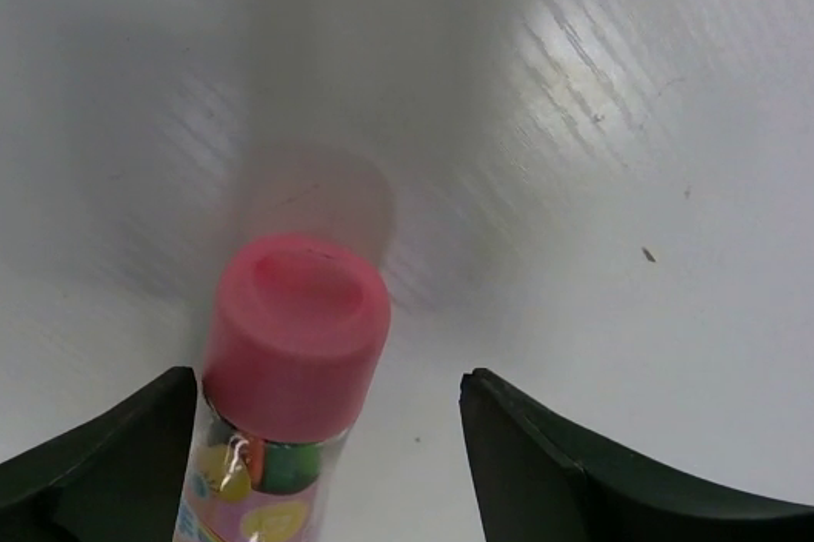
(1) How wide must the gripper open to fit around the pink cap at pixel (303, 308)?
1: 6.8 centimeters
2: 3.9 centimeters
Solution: 2: 3.9 centimeters
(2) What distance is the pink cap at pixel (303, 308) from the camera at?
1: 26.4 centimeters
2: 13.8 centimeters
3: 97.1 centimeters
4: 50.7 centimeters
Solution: 2: 13.8 centimeters
